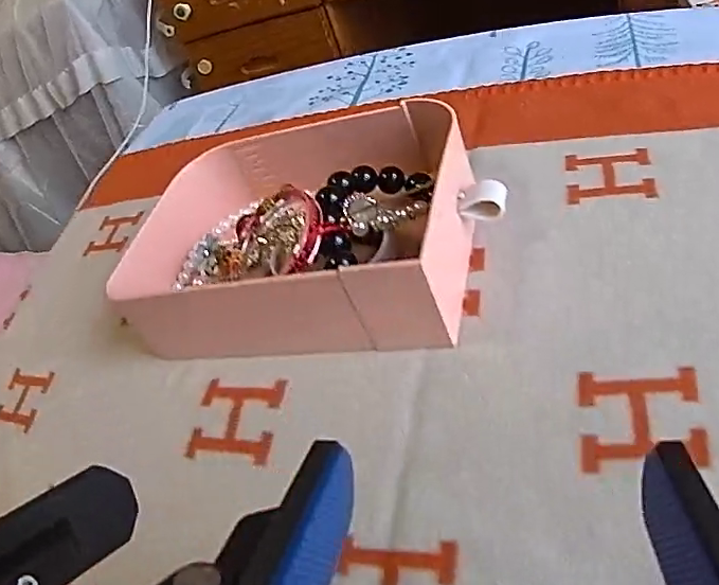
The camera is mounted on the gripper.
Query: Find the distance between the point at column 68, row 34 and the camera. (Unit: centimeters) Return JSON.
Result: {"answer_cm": 113.8}
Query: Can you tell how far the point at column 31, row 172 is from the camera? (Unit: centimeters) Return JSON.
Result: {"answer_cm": 144.8}
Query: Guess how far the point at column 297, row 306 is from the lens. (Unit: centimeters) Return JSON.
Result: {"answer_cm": 27.5}
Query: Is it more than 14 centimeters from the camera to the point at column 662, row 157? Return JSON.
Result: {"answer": true}
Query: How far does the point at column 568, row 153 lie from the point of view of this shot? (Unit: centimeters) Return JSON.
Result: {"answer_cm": 33.6}
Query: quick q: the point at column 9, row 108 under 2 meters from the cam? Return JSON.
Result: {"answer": true}
